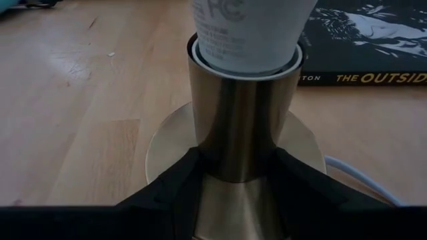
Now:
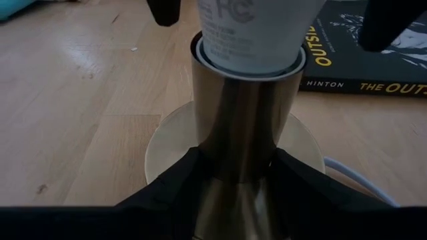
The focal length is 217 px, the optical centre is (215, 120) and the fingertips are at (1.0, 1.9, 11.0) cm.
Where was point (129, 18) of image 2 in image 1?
[105, 22]
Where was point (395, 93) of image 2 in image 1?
[371, 82]
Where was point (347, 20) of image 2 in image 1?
[323, 14]
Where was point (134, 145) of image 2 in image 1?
[114, 152]
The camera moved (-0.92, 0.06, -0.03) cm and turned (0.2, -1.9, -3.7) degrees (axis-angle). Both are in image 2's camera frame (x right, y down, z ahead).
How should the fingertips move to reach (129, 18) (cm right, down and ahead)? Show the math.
Same point in image 1: (105, 22)
Lens distortion: small
Corrected for the turn = (105, 22) rotated by (-0.2, 1.9, 3.7) degrees = (120, 18)
Parallax in x = 120 - 129 = -9 px, too small to triangulate
Estimated depth ≈ 28.6 cm
Right of the camera ≈ -11.5 cm
Down from the camera ≈ -13.7 cm
Offset = (right, down, depth) - fingertips = (-11.5, -13.7, 28.6) - (1.0, 1.9, 11.0) = (-12.5, -15.6, 17.6) cm
If I closed now, would that point be between the fingertips? no
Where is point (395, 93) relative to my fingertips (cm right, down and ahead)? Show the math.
Same point in image 1: (371, 82)
Lens distortion: small
Corrected for the turn = (371, 82) rotated by (-0.2, 1.9, 3.7) degrees = (384, 92)
Parallax in x = 384 - 395 = -11 px
Pixels from centre = 384 - 215 = 169 px
Depth = (focal length · move right - pixels from centre · move ahead) / parallax = (217 · (-0.92) - 169 · (-0.03)) / (-11) = (-199.64 - (-5.07)) / (-11) = -194.57 / (-11) = 17.7 cm
Right of the camera ≈ 15.0 cm
Down from the camera ≈ -2.3 cm
Offset = (right, down, depth) - fingertips = (15.0, -2.3, 17.7) - (1.0, 1.9, 11.0) = (14.0, -4.2, 6.7) cm
If I closed now, would that point be between the fingertips? no
